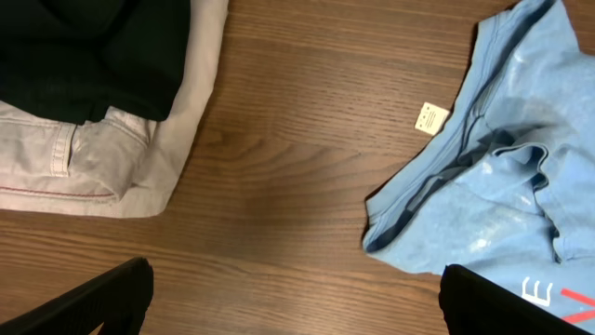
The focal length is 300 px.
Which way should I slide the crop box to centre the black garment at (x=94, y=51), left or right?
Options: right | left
left
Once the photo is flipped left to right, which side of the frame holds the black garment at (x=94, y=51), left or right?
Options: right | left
right
